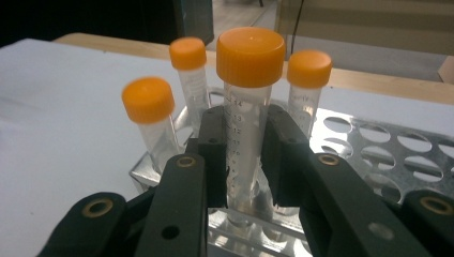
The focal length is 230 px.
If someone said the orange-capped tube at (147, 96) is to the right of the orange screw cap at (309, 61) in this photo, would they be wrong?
yes
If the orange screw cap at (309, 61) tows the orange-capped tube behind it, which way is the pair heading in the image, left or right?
right
